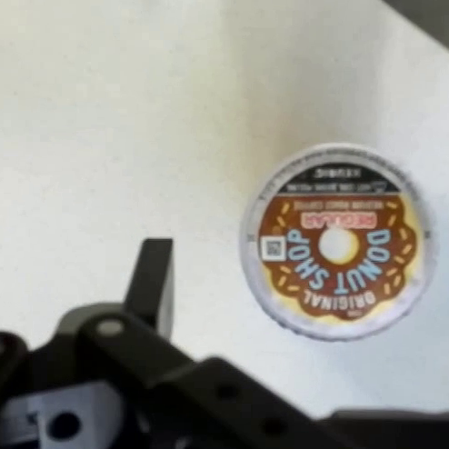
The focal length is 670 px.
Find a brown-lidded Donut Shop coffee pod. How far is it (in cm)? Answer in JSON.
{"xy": [336, 225], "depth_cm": 16.3}
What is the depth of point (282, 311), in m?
0.165
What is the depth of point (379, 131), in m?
0.207
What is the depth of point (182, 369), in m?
0.097
